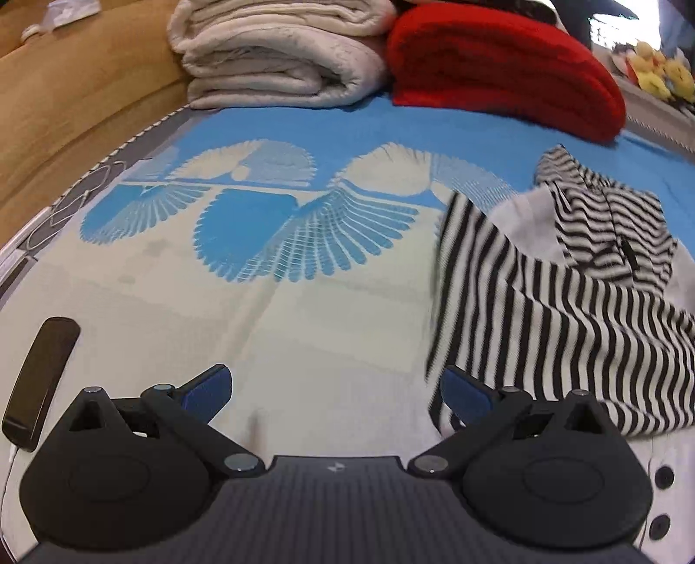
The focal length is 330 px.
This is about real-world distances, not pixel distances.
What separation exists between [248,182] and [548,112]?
65.0 cm

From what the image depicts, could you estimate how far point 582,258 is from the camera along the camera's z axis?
0.270 meters

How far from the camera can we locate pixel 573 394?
79 millimetres

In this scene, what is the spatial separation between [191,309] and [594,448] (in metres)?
0.312

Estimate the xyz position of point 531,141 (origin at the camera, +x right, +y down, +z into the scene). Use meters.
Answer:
(0.365, -0.284, 0.495)

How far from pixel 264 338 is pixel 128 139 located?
820 millimetres

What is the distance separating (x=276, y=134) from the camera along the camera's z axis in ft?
1.859

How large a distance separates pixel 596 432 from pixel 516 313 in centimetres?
17.7

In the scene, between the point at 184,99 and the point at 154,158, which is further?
the point at 184,99

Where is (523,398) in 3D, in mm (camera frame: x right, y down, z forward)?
(56, 33, 84)

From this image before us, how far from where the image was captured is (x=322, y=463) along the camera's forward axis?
0.198ft

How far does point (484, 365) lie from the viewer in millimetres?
211

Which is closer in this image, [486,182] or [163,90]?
[486,182]

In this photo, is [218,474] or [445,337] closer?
[218,474]

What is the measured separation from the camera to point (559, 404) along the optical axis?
7.7 cm

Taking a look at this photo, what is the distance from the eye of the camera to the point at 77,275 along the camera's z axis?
34.5cm

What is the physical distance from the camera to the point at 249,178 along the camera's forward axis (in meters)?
0.451

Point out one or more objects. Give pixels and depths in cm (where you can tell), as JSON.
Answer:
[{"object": "striped garment", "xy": [543, 320], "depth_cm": 21.5}, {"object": "dark phone", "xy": [41, 382]}, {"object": "bedcover", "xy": [303, 330], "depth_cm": 26.3}]
